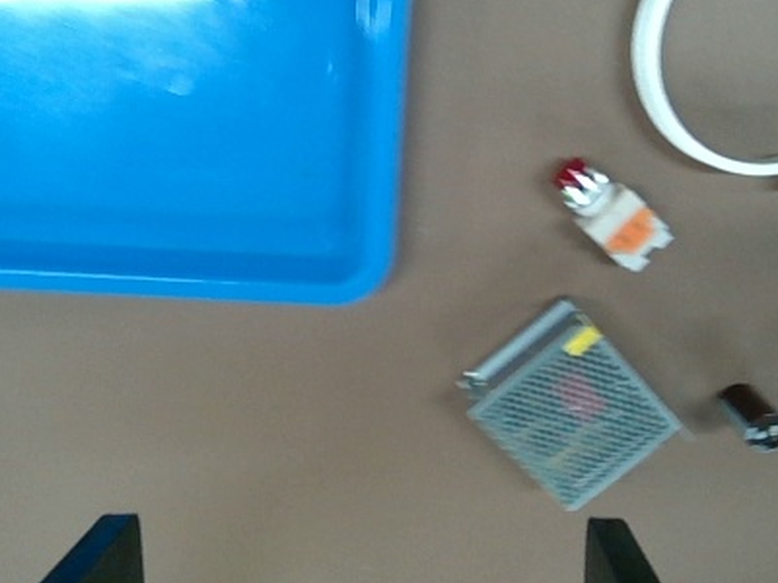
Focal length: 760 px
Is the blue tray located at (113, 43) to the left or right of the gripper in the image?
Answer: Left.
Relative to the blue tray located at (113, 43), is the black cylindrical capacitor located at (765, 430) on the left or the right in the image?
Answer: Right.
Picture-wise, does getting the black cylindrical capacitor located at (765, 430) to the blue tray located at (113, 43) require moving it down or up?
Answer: Up.
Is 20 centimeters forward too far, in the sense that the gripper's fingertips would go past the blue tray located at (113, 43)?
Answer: No.
